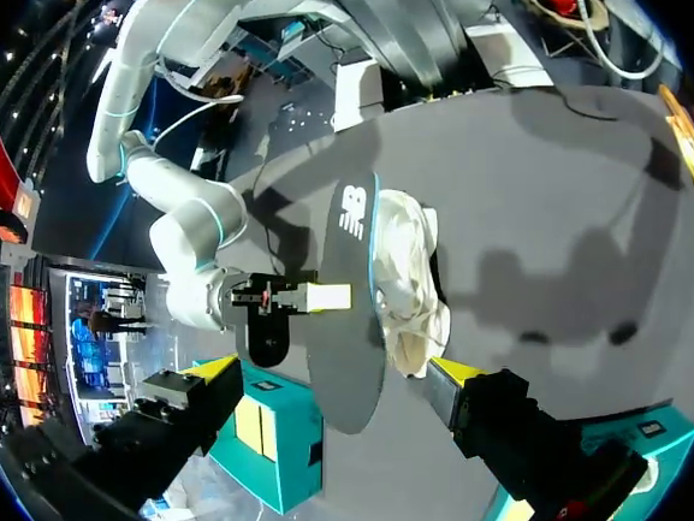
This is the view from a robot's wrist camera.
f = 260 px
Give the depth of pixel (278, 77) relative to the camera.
2.28 m
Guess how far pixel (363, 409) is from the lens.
0.20 m
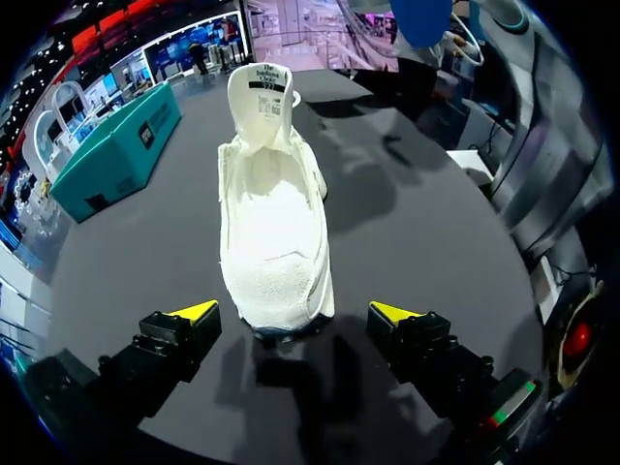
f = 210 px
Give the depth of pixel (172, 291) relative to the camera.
0.21 m
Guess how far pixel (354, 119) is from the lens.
0.39 m
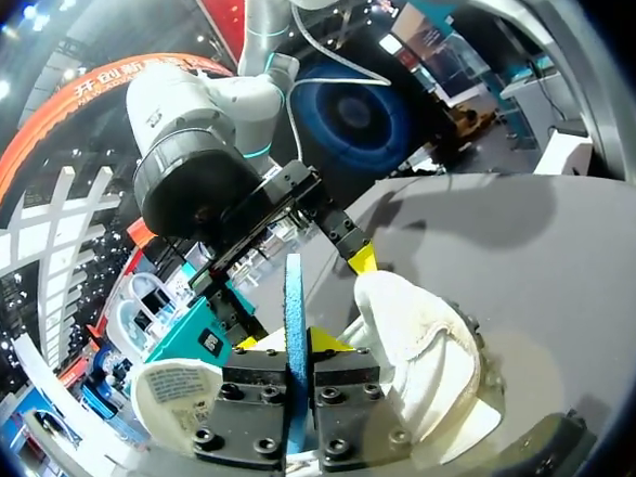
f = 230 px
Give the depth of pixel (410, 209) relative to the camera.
0.44 m
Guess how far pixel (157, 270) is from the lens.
4.97 m
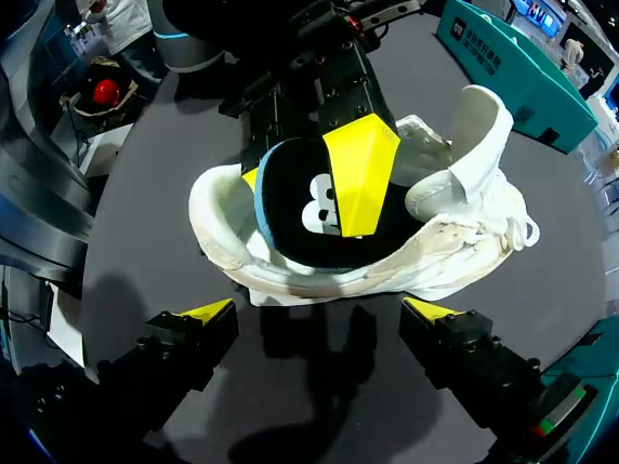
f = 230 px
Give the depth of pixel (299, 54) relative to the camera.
0.09 m
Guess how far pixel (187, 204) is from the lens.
0.22 m
